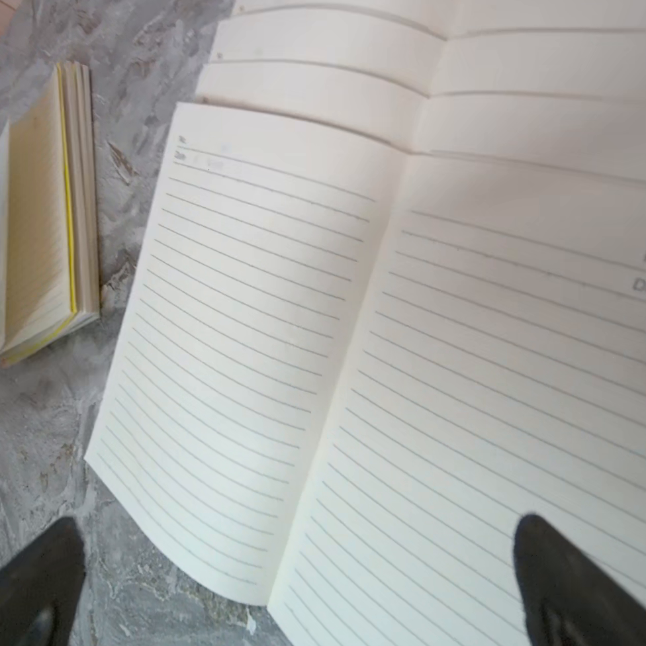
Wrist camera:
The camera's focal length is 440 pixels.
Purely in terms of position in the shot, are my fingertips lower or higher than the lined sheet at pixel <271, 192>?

The fingertips are lower in the shot.

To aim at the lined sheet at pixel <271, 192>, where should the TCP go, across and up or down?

Getting the TCP in line with the lined sheet at pixel <271, 192> takes 17 millimeters left and 30 millimeters up.

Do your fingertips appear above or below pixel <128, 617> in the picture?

In the picture, the fingertips are above pixel <128, 617>.

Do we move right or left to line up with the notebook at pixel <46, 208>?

With the gripper as reference, the notebook at pixel <46, 208> sits to the left.

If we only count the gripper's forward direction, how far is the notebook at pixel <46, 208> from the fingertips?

Projected onto the approach axis, the distance from the fingertips to the notebook at pixel <46, 208> comes to 286 millimeters.

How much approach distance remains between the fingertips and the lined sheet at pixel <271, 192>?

Measured along the approach axis, the fingertips are short of the lined sheet at pixel <271, 192> by 156 millimeters.

